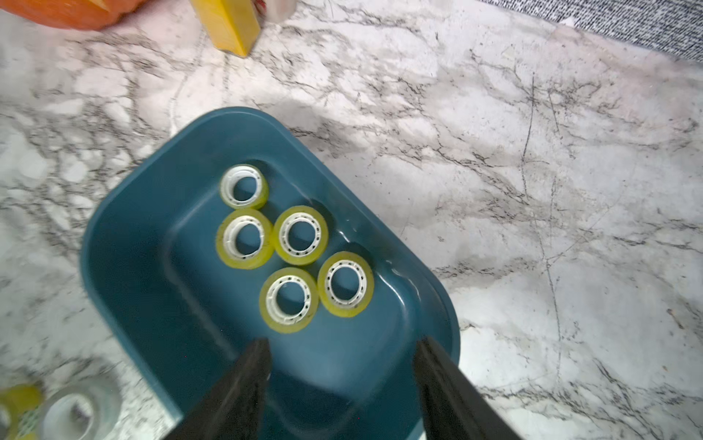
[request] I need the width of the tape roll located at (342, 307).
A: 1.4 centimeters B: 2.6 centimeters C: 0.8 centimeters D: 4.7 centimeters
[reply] D
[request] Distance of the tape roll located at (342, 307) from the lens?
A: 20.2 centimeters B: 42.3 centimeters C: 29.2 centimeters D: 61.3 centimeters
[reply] A
